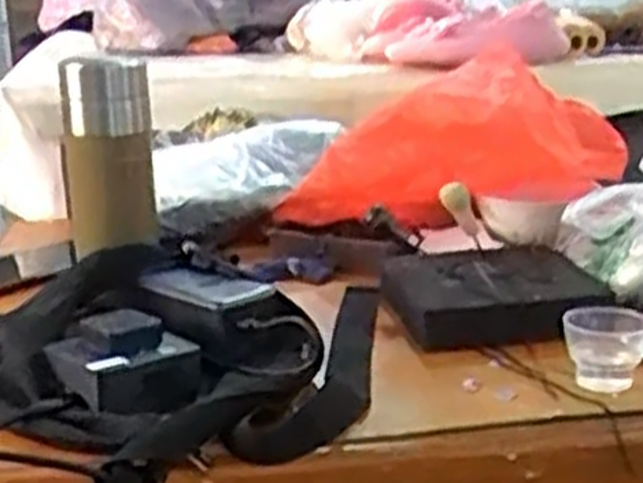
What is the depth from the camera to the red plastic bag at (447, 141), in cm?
93.9
